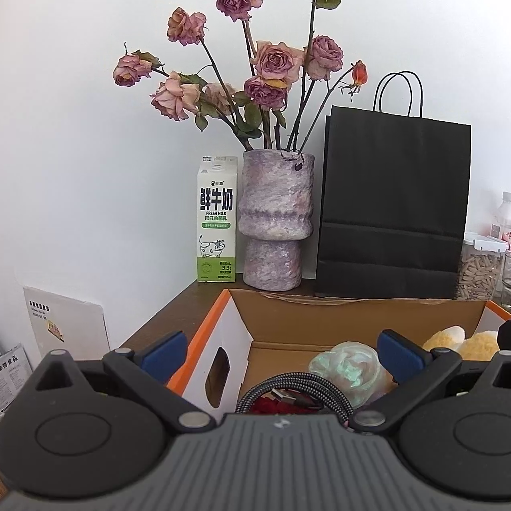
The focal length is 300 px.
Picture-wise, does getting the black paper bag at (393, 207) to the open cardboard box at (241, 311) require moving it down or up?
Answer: down
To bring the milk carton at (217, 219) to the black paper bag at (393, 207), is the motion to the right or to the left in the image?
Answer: right
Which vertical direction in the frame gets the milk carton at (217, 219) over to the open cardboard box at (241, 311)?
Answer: down
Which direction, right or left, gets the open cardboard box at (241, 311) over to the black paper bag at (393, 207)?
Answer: right
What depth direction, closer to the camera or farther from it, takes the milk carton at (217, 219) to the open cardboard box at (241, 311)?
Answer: closer
